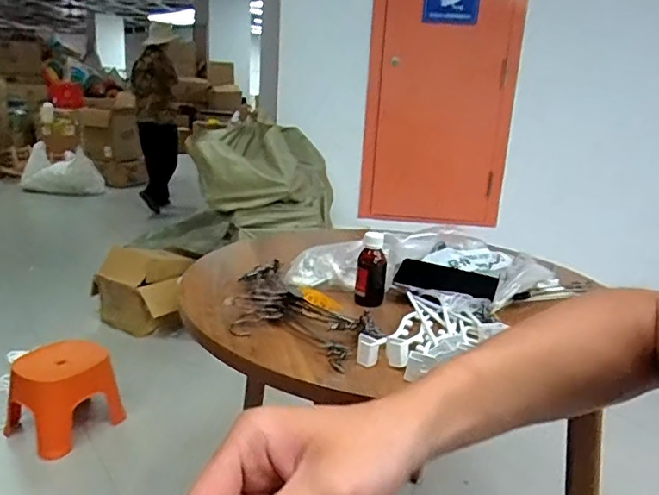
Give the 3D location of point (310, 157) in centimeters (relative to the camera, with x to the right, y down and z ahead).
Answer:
(-8.6, -40.6, 241.6)

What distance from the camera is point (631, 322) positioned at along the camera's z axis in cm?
39.4

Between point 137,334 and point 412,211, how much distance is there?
1493 mm

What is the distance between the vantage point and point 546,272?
0.90 m

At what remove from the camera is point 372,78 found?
2.68 m

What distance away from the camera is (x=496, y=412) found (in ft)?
1.11

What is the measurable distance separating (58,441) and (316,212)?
3.633 ft

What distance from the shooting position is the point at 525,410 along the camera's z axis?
0.36 metres

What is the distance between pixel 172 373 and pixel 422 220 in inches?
62.19

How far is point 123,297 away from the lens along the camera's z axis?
210.1cm

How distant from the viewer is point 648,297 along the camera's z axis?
408mm

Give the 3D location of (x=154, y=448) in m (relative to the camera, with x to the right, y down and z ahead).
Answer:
(-0.496, 0.568, 1.519)

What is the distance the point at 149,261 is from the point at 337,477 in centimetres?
200.8

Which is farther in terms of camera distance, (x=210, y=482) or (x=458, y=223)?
(x=458, y=223)

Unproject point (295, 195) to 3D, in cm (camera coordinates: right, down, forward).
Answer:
(-13.0, -19.6, 201.4)

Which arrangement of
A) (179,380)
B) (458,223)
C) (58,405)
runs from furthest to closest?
(458,223) > (179,380) > (58,405)

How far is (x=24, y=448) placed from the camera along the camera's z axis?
149.3 cm

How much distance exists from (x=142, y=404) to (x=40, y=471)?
0.32m

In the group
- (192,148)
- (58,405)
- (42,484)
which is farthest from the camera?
(192,148)

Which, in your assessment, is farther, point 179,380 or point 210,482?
point 179,380

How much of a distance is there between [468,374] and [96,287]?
6.939ft

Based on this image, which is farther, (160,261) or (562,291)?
(160,261)

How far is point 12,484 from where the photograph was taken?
4.266 ft
